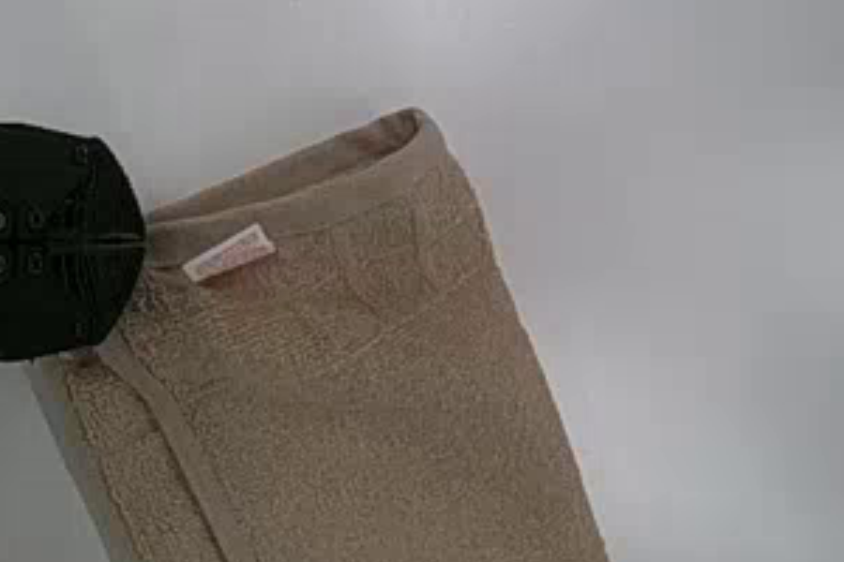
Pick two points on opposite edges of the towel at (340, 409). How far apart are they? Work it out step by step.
Real size ~ 17.2 cm
Endpoints: (90, 505), (526, 338)
Size in the image = sqrt((526 - 90)**2 + (505 - 338)**2) = 467 px
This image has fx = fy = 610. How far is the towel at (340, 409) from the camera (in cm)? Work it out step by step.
Depth = focal length * real size / size in the image = 610 * 17.2 / 467 = 22.5 cm
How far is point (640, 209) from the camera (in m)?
0.301
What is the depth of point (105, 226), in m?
0.159
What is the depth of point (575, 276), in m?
0.282
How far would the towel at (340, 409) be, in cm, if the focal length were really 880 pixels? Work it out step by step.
Depth = focal length * real size / size in the image = 880 * 17.2 / 467 = 32.4 cm
